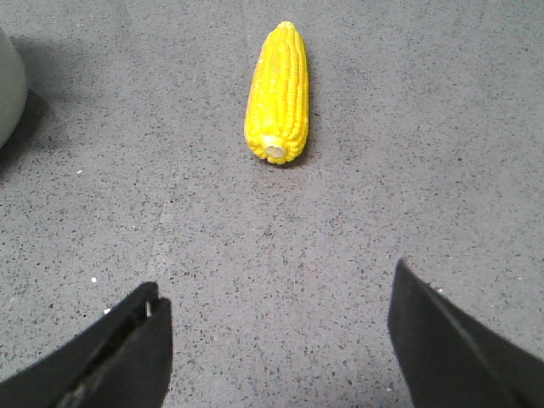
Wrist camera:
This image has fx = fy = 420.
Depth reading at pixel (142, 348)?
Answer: About 0.095 metres.
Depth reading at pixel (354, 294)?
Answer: About 0.279 metres.
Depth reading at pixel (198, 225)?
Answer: About 0.320 metres.
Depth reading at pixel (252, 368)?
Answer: About 0.255 metres.
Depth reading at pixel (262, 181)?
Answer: About 0.343 metres.
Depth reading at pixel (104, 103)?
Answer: About 0.412 metres.
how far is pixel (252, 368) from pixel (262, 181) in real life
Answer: About 0.146 metres.
